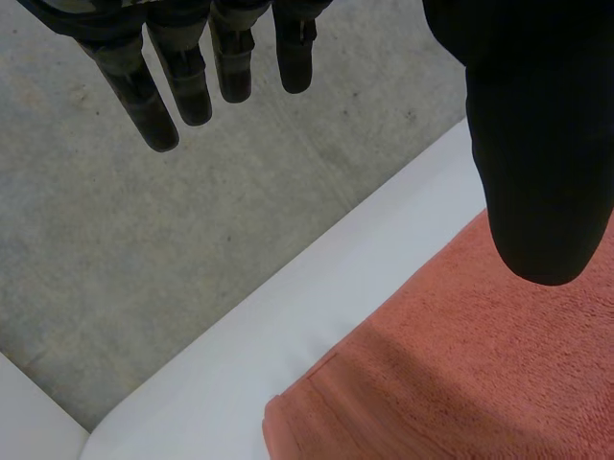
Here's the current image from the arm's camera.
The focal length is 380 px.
Give me the range from the camera to the surface at [318, 255]. A rough figure will do.

The scene depth at the surface at [318, 255] is 0.60 m.

Camera-to-surface at [431, 49] range? A rough figure will do.

The depth of the surface at [431, 49] is 0.74 m.

Identify the one closer to the camera: the surface at [268, 94] or the surface at [59, 105].

Depth-wise, of the surface at [268, 94] and the surface at [59, 105], the nearer is the surface at [59, 105].

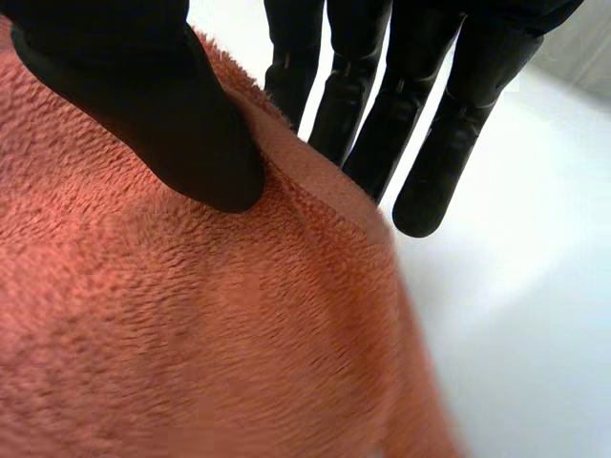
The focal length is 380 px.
Give me the range from the camera to the surface at [576, 17]. A rough figure will do.

The scene depth at the surface at [576, 17] is 0.53 m.

Camera-to-surface at [550, 67] range? A rough figure will do.

The depth of the surface at [550, 67] is 0.57 m.

